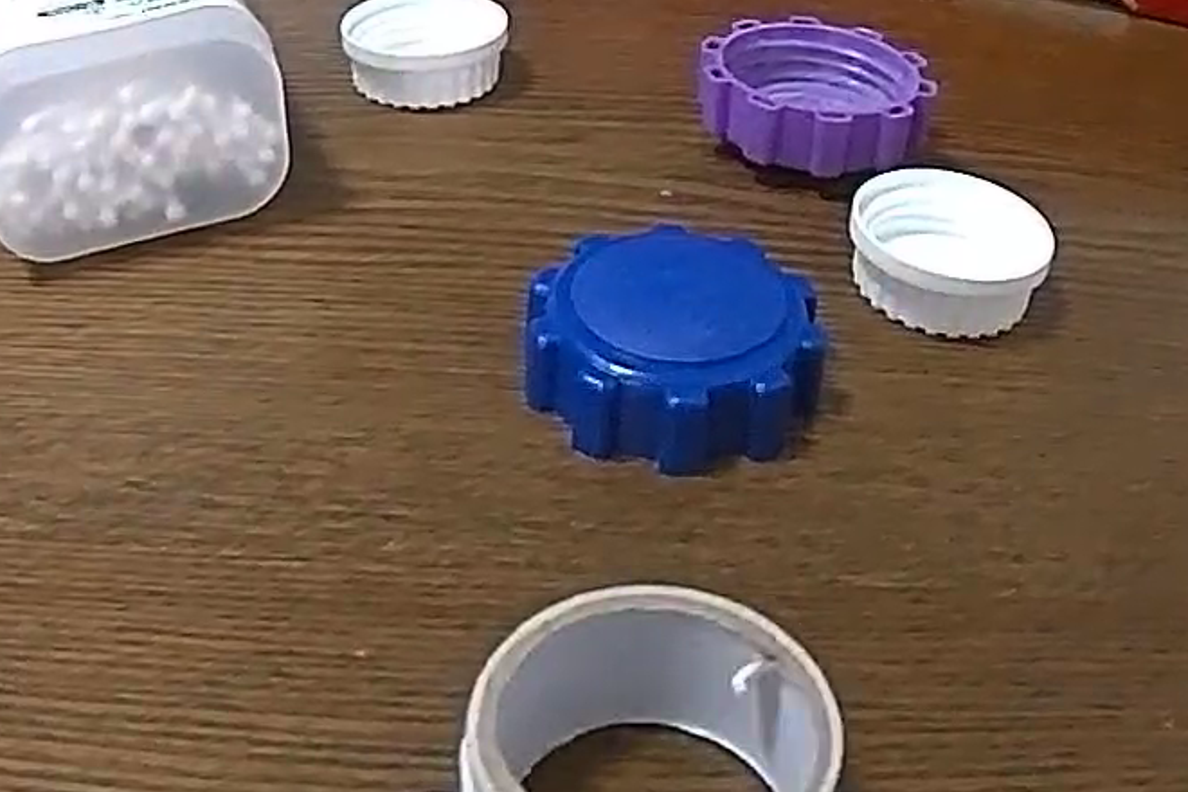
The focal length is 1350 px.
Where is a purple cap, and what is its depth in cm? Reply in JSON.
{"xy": [816, 98], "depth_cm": 30.3}
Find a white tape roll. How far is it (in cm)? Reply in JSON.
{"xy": [706, 666], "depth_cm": 16.8}
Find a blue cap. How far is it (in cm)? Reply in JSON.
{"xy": [675, 350], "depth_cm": 22.3}
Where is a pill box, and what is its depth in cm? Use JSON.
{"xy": [125, 81], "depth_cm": 24.3}
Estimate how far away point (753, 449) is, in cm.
23.0
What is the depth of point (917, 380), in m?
0.250
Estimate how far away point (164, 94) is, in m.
0.248
